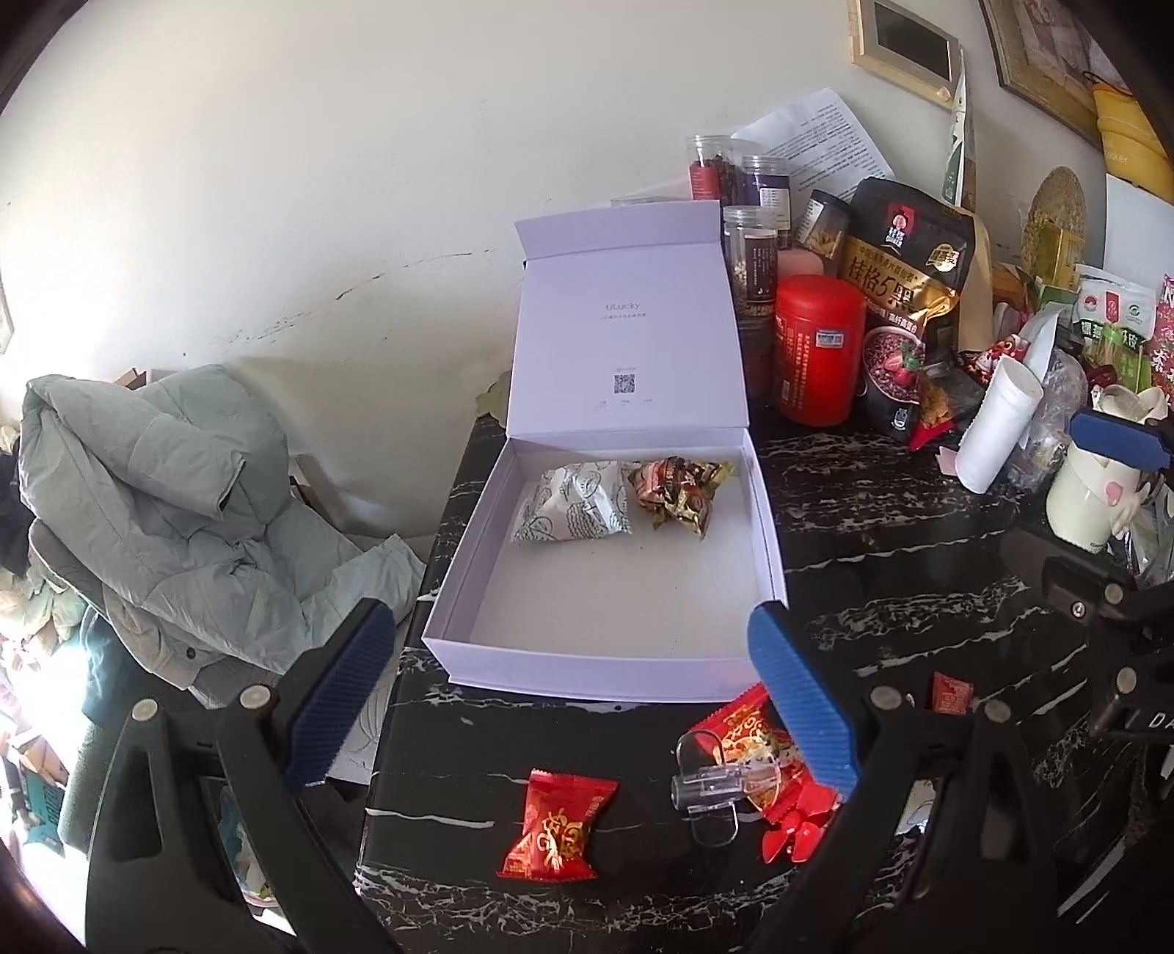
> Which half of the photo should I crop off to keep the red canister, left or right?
left
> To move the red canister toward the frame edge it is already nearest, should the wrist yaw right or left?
left
